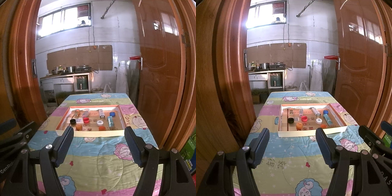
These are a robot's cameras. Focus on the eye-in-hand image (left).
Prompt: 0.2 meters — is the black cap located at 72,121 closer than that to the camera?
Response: No

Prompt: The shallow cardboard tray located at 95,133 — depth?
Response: 341 millimeters

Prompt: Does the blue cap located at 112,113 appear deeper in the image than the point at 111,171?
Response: Yes

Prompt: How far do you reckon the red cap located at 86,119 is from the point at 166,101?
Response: 581 millimeters

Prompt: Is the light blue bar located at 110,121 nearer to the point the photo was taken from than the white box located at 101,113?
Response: Yes

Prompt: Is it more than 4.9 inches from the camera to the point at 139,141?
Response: No

